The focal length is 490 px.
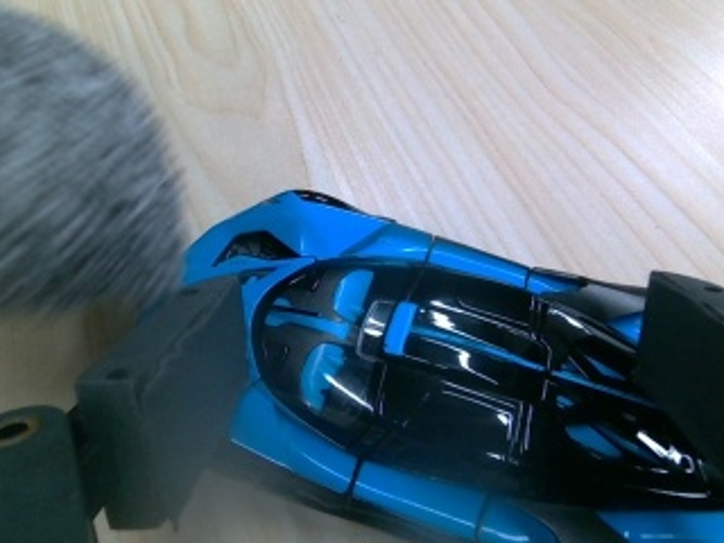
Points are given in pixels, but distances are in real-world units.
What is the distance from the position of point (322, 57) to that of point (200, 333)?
0.503ft

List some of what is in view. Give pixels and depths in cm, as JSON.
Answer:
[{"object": "blue toy car", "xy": [428, 374], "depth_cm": 9.3}]

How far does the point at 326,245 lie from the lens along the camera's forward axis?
12.0 cm

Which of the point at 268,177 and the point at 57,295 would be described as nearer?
the point at 57,295

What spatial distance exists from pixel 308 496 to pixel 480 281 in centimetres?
5.8

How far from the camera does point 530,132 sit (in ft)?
0.572

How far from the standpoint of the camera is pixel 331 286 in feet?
0.374

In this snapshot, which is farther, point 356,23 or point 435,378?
point 356,23

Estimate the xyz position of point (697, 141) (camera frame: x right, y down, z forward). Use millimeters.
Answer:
(125, -48, 173)

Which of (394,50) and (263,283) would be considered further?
(394,50)

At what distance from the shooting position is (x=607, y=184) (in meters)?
0.162

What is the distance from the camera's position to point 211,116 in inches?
6.96

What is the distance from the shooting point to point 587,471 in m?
0.089

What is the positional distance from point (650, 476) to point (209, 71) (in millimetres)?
189

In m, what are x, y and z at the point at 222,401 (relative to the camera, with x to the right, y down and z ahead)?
(-0.023, 0.021, 0.083)

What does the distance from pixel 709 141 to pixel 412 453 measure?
16.6 cm

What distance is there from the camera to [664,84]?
7.43 inches

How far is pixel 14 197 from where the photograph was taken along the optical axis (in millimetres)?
89
